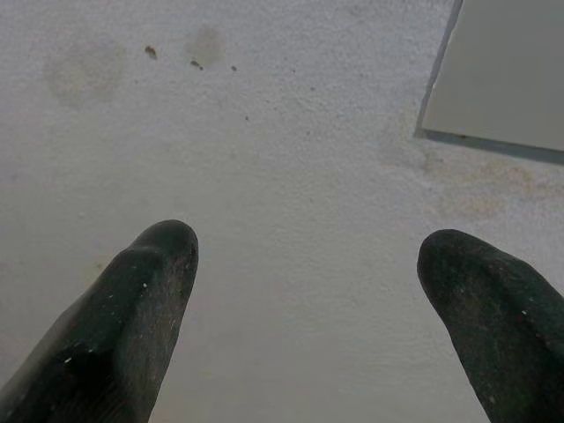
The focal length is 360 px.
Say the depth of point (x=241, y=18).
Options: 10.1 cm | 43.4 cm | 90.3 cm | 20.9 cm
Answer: 20.9 cm
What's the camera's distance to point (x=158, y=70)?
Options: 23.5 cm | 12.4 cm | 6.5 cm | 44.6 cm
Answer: 23.5 cm
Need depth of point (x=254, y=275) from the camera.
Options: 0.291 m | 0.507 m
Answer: 0.291 m
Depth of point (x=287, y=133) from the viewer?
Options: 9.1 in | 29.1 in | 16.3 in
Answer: 9.1 in
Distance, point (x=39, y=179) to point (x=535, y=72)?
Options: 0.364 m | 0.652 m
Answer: 0.364 m
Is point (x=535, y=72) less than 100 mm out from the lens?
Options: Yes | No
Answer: No
